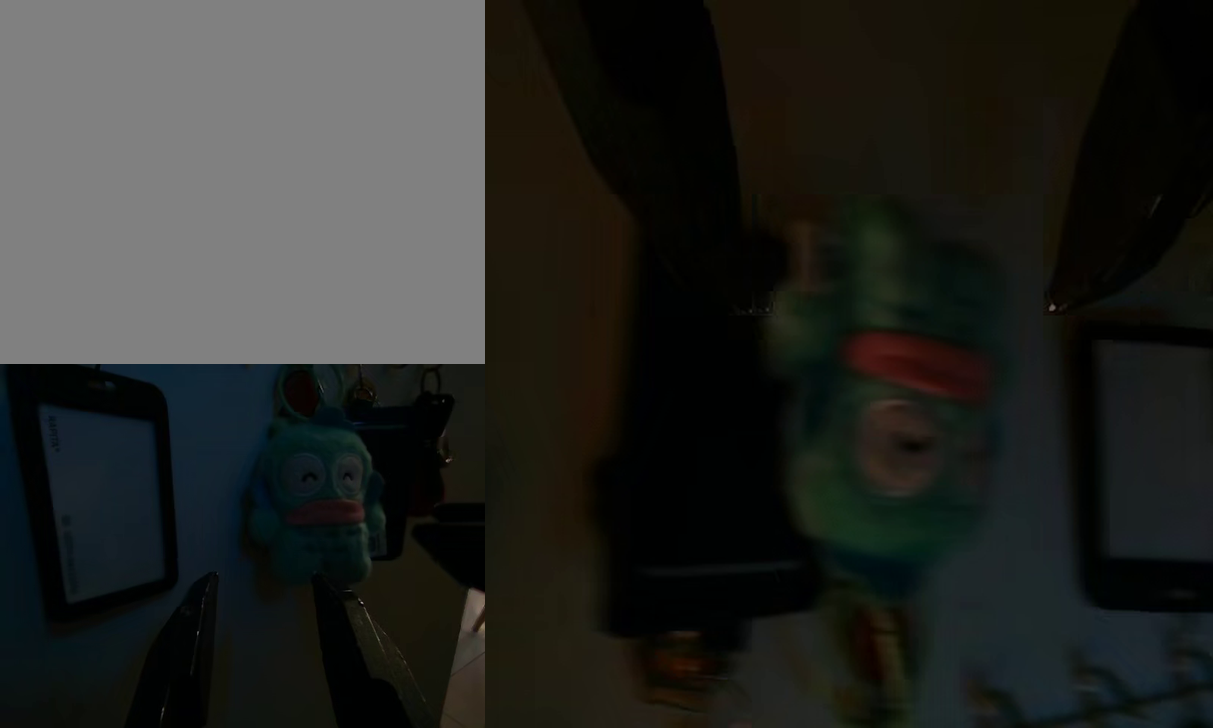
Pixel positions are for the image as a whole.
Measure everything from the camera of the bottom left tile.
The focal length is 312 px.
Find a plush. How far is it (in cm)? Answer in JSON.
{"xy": [317, 513], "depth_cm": 17.4}
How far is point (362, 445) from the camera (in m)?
0.180
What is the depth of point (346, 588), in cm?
9.2
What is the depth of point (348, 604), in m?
0.084
